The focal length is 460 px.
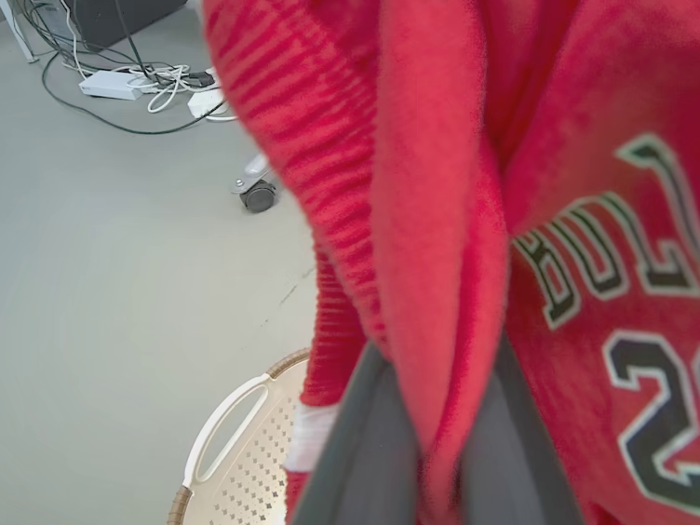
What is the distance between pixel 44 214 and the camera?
1.08 meters

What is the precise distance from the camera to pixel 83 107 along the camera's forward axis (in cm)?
142.1

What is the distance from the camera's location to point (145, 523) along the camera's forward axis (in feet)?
1.94

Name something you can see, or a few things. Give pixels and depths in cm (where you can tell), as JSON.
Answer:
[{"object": "grey floor", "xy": [37, 272], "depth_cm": 95.2}, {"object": "basket", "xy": [241, 468], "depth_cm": 49.5}, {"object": "garment", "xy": [689, 86]}]

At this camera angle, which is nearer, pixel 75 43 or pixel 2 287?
pixel 2 287

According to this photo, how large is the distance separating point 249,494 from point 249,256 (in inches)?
17.22

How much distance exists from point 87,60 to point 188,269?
1.24 m

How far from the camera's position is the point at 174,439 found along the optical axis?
0.65m

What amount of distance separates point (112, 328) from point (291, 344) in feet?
1.01

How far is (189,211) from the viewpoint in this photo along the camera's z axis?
38.75 inches

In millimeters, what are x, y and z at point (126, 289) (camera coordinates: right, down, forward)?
(-377, 43, 868)

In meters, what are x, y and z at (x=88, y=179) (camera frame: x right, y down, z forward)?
(-0.586, -0.192, 1.144)

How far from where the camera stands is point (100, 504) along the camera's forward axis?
62.0cm

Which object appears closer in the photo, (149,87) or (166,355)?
(166,355)

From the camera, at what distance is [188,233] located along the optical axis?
93.9 cm

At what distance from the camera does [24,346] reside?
0.83 meters

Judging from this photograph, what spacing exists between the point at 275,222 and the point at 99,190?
45.9 cm

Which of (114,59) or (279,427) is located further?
(114,59)
